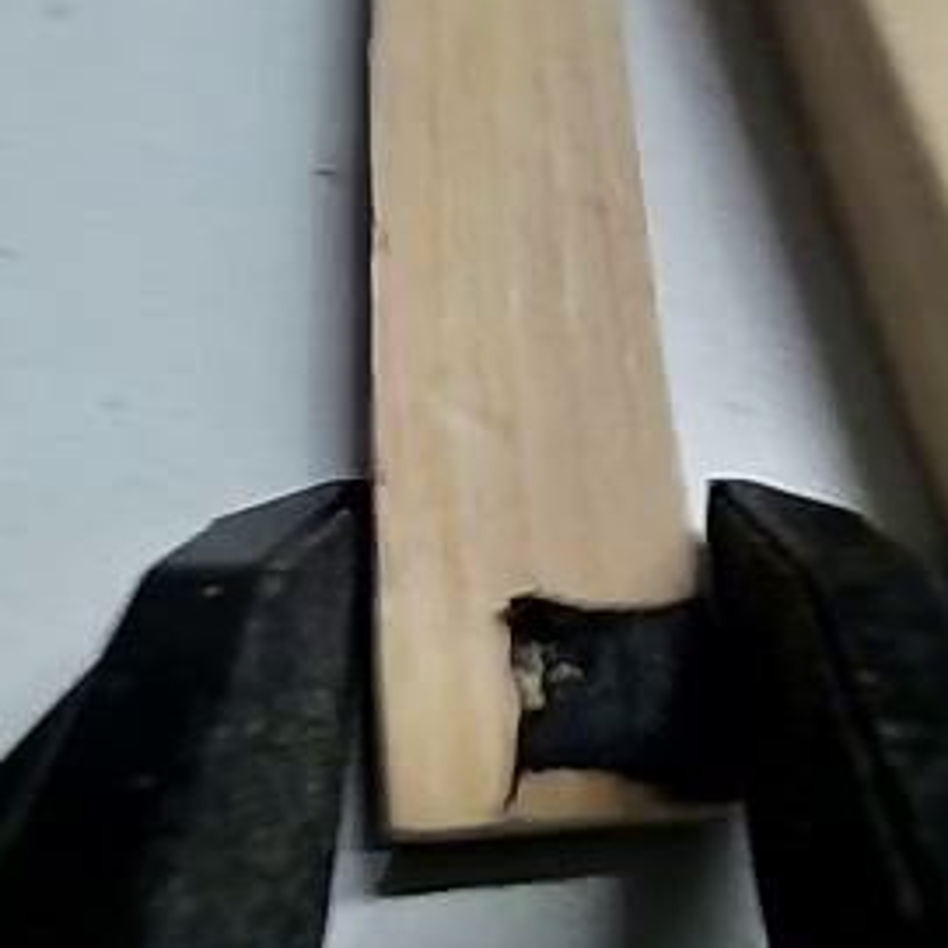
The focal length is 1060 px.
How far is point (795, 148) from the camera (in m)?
0.120
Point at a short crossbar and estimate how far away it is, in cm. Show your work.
Pixel: (494, 204)
Endpoints: (371, 250), (644, 242)
Size in pixels = √((644 - 371)² + (250 - 242)²) = 273 px
True size ≈ 2.6 cm
Distance from the camera = focal length · true size / size in pixels = 1060 · 2.6 / 273 = 10.1 cm
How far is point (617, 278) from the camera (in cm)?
10.1
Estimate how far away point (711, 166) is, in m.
0.119
